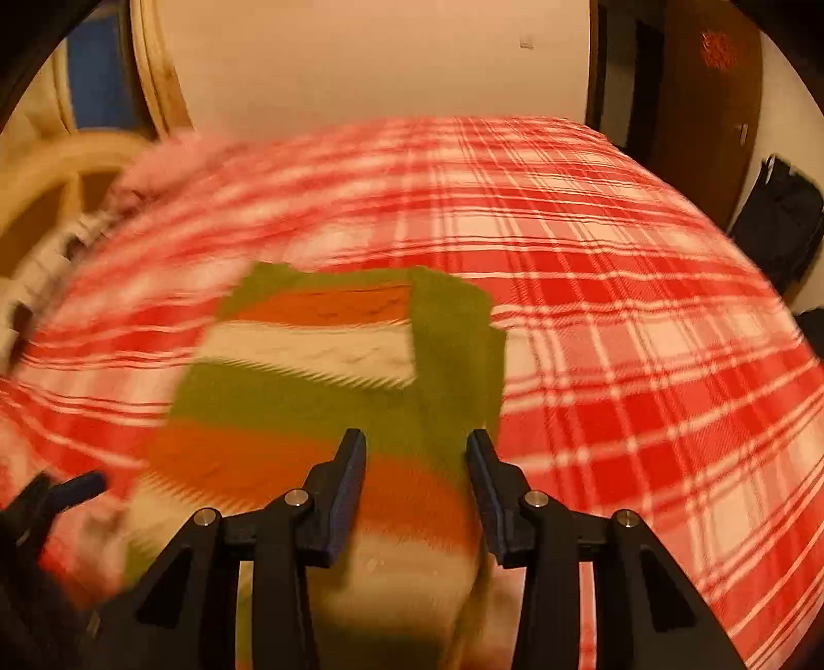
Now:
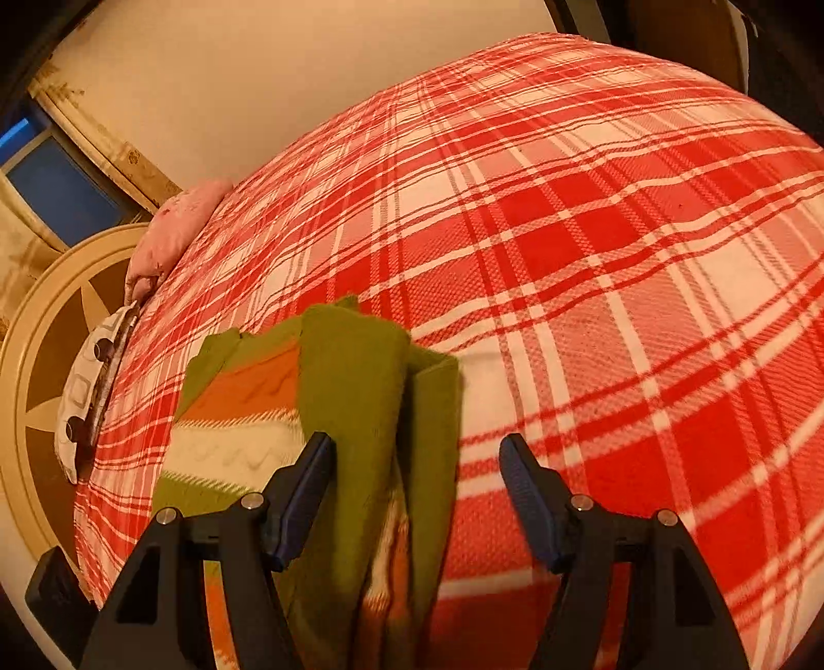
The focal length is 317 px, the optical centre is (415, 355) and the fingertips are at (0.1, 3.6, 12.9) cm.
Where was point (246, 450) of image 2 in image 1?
[339, 349]
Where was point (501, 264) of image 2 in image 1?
[529, 290]
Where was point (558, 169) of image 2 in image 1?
[570, 246]
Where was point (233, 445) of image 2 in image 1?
[318, 344]
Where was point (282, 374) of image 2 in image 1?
[386, 302]
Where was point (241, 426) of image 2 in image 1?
[333, 331]
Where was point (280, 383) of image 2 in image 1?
[383, 307]
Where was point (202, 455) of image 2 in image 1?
[270, 348]
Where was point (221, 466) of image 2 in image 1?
[301, 358]
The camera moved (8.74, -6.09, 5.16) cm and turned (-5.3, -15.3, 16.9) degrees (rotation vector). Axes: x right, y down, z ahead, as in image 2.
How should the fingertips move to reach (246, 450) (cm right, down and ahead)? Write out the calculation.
Match in image 1: (339, 349)
Lens distortion: too large to triangulate
Depth by eye ≈ 13.6 cm
Right of the camera ≈ -8.4 cm
Down from the camera ≈ 4.7 cm
From the fingertips = (right, down, depth) - fingertips = (-8.4, 4.7, 13.6) - (0.1, 3.6, 12.9) = (-8.5, 1.1, 0.7) cm
Between the fingers? no
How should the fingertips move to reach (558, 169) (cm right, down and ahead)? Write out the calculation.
Match in image 1: (570, 246)
Lens distortion: significant, but it mostly cancels in the depth
Corrected for the turn = (570, 246) rotated by (5.3, 15.3, -16.9) degrees = (648, 124)
Shift in x = 648 - 558 = 90 px
Pixels from centre = 648 - 415 = 233 px
Depth = (focal length * move right - pixels from centre * move ahead) / shift = (317 * 8.74 - 233 * 5.16) / 90 = (2770.58 - 1202.28) / 90 = 1568.3 / 90 = 17.4 cm
Right of the camera ≈ 9.8 cm
Down from the camera ≈ -12.7 cm
From the fingertips = (right, down, depth) - fingertips = (9.8, -12.7, 17.4) - (0.1, 3.6, 12.9) = (9.7, -16.3, 4.5) cm
Between the fingers? no
